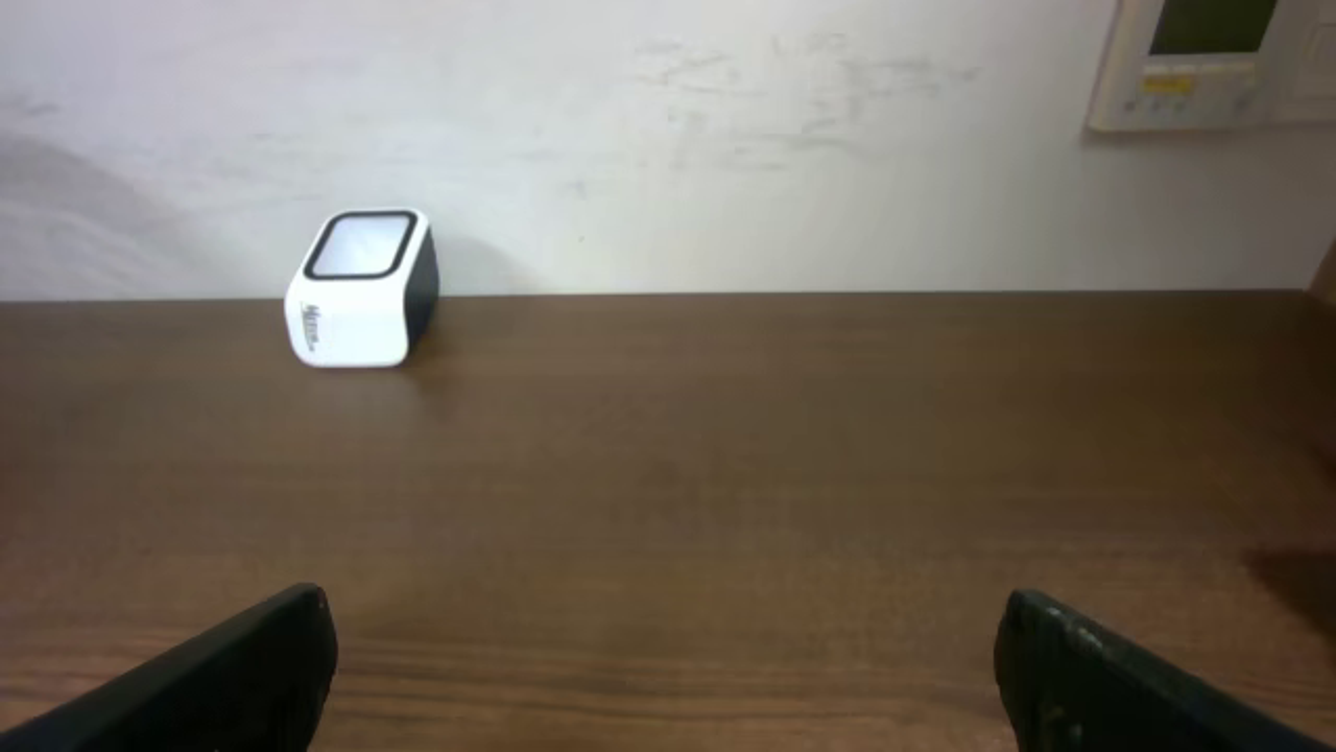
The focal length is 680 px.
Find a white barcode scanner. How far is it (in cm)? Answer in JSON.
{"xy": [364, 291], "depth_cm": 49.3}
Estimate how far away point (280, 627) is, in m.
0.08
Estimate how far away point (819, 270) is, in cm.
61.8
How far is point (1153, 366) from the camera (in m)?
0.50
